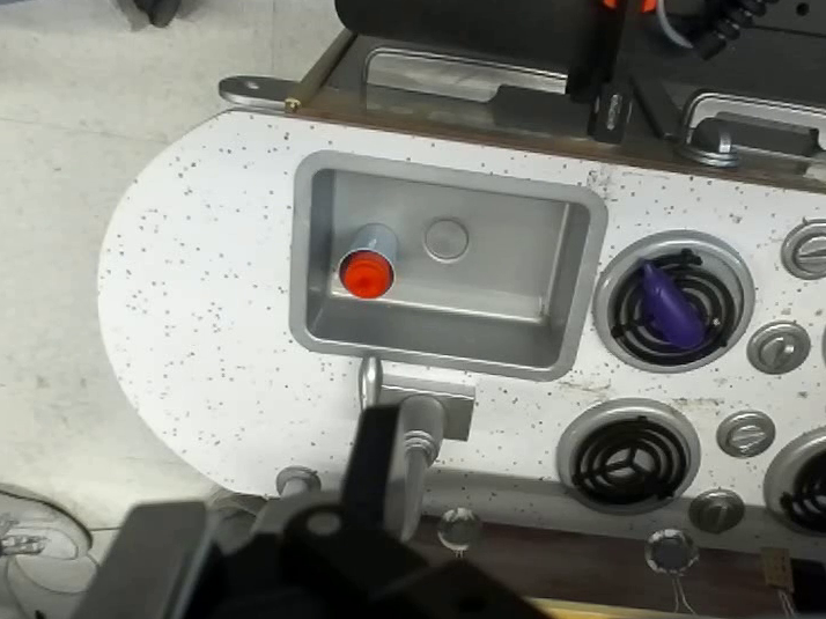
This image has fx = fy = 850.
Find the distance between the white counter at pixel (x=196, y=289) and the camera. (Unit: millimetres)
Depth: 733 mm.

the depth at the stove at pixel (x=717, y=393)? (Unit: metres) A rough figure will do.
Maybe 0.78 m.

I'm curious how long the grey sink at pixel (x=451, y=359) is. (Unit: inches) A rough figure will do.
around 10 in

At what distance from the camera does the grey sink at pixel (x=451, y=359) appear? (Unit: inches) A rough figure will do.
30 in.

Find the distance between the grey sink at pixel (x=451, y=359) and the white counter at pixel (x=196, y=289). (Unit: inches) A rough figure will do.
I'd say 9 in.

